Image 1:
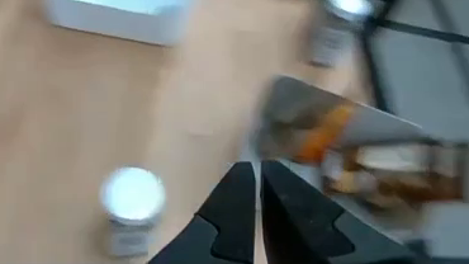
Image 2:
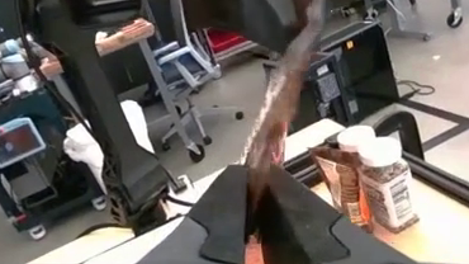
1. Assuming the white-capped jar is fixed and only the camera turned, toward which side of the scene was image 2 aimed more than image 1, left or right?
Left.
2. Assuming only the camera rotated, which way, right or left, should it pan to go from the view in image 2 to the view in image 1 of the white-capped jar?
Right.
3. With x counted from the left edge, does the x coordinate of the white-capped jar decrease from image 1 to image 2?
No.
